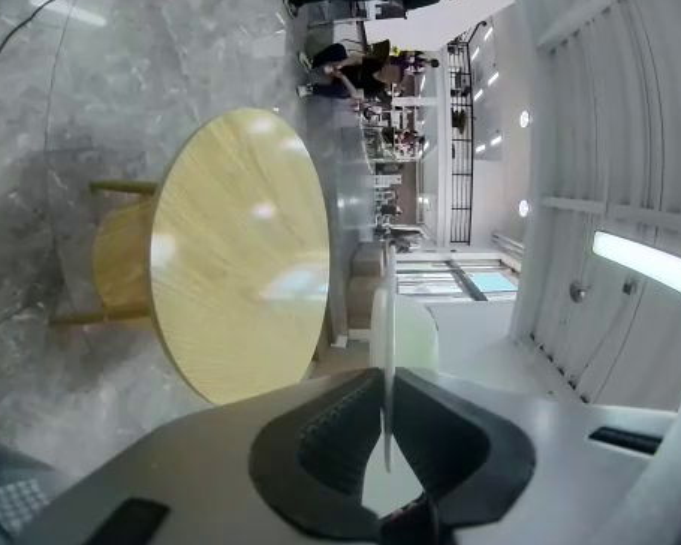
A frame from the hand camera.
(1) Distance of the surface at (x=466, y=309) from the lens (feet)? Just the number.
Solution: 11.2
(2) hey which is further back, the surface at (x=273, y=84) or the surface at (x=235, y=325)
Solution: surface at (x=273, y=84)
(3) distance camera the surface at (x=579, y=122)
Report lengths in feet. Just the number.
Solution: 3.7
(4) which of the surface at (x=214, y=306) and the surface at (x=370, y=277) does the camera see from farther away
Solution: surface at (x=370, y=277)
(5) For this image, determine the depth of the surface at (x=442, y=71). Report lengths in feet. Just the number.
Solution: 16.3
(6) How far is the surface at (x=579, y=122) from the surface at (x=235, y=325) (feet)? Just the number.
Solution: 9.6
